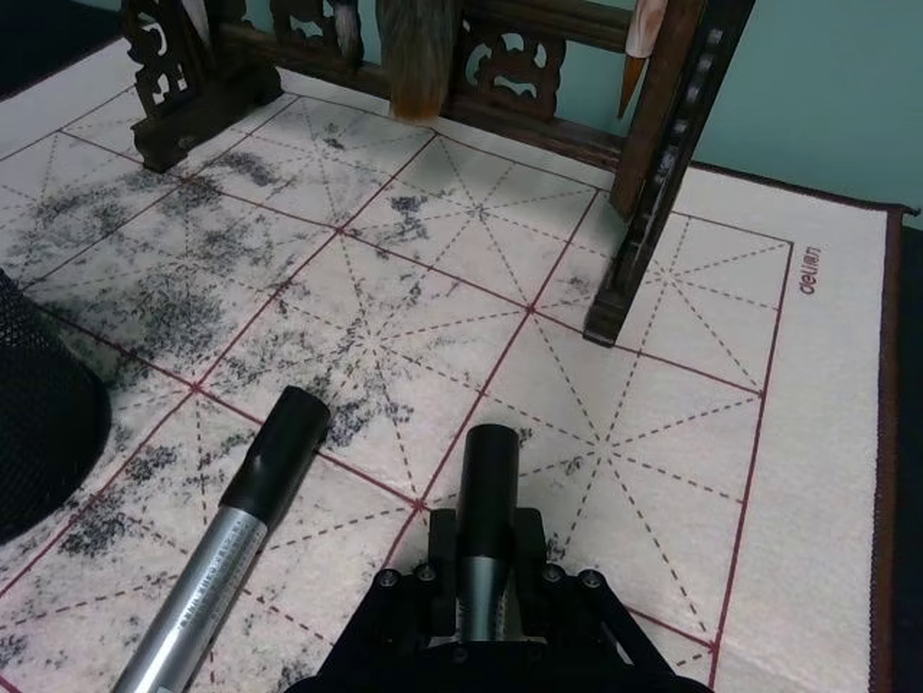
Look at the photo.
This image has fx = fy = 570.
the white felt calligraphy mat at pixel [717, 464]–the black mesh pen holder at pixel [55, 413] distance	0.226 m
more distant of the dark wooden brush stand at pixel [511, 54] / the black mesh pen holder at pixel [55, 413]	the dark wooden brush stand
